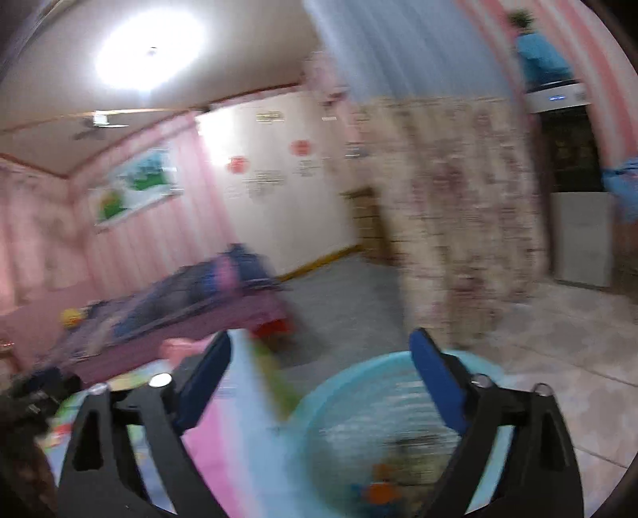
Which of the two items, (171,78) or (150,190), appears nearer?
(171,78)

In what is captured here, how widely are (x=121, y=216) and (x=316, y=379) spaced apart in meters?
3.243

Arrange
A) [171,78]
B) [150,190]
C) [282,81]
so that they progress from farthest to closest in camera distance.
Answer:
[282,81], [150,190], [171,78]

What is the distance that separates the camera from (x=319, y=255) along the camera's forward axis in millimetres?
2870

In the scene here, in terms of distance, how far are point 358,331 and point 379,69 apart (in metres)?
1.263

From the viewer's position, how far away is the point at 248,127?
2446mm

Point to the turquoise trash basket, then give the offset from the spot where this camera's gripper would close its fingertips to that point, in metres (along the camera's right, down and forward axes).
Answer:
(383, 430), offset (0.106, 0.250, 0.204)

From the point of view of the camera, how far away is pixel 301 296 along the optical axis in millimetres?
2186

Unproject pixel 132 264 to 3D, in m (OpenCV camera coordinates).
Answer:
(-2.530, 0.046, 2.620)

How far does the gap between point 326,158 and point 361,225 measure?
3.550 ft

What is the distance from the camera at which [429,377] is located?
0.292 ft

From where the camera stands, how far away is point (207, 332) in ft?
3.760

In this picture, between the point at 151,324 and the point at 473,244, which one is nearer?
the point at 473,244

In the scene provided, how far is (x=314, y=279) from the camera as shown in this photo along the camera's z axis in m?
2.511

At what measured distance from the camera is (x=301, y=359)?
4.134ft

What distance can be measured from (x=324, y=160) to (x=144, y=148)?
8.249 feet

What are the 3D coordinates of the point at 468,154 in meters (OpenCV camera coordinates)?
(0.523, -0.379, 0.691)

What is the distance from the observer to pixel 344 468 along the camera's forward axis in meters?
0.281
